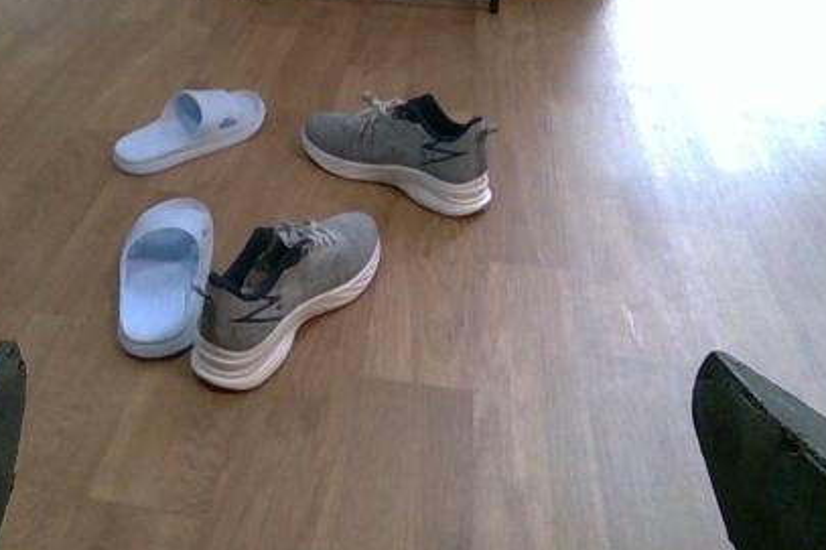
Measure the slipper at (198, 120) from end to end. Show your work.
Real size ≈ 21.4 cm
Opposite edges: (114, 149), (261, 100)
Apparent size = √((261 − 114)² + (149 − 100)²) = 155 px
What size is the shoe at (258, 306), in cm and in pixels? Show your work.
Real size ≈ 23.5 cm
Opposite edges: (193, 366), (361, 213)
Apparent size = √((361 − 193)² + (366 − 213)²) = 227 px
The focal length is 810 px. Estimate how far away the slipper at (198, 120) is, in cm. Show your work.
Depth = focal length × real size ÷ apparent size = 810 × 21.4 ÷ 155 = 111.8 cm
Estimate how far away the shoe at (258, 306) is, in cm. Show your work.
Depth = focal length × real size ÷ apparent size = 810 × 23.5 ÷ 227 = 83.9 cm
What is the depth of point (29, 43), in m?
1.417
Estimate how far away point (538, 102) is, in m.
1.228
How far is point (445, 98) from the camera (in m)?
1.242
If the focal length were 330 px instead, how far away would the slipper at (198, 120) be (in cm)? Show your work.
Depth = focal length × real size ÷ apparent size = 330 × 21.4 ÷ 155 = 45.6 cm
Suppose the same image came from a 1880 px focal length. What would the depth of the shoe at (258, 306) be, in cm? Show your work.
Depth = focal length × real size ÷ apparent size = 1880 × 23.5 ÷ 227 = 194.6 cm
